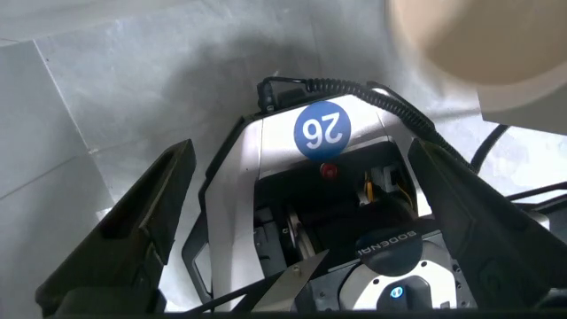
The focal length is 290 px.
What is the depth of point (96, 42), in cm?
57.1
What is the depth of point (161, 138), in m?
0.666
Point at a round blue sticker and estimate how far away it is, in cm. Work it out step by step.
Position in the image: (322, 129)
Edge pixels: (322, 101), (322, 159)
Span in the image = 159 - 101 = 58 px
True span ~ 10.1 cm
Depth = focal length * true span / span in the image = 290 * 10.1 / 58 = 50.5 cm
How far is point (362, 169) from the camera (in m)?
0.532
